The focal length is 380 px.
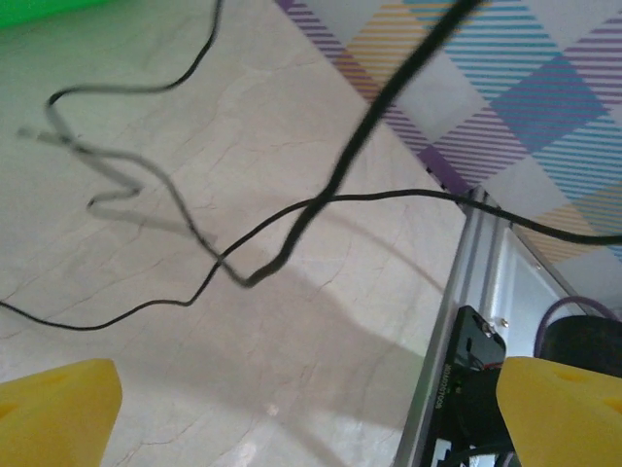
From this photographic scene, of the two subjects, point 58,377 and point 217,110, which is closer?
point 58,377

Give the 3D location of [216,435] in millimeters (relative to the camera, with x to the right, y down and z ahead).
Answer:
(-51, 115, 217)

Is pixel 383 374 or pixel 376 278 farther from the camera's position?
pixel 376 278

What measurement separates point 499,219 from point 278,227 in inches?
14.64

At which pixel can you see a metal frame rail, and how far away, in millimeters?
(471, 293), 420 millimeters

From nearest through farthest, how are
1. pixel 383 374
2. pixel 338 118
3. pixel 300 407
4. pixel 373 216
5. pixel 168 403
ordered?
pixel 168 403
pixel 300 407
pixel 383 374
pixel 373 216
pixel 338 118

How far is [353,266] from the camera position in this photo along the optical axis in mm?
333

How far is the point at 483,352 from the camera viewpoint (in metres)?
0.375

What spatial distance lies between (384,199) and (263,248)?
16.4cm

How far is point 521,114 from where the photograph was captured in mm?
459

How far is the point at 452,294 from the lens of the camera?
401 mm

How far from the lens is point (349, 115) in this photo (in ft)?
1.380

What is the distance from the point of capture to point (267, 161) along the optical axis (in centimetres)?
32.3

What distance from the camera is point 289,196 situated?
0.322 meters

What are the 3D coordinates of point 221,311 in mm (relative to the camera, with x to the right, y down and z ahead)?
(-55, 50, 248)

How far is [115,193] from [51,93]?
0.247 feet

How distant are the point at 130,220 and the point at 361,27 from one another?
39.0cm

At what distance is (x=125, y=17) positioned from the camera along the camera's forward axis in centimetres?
29.5
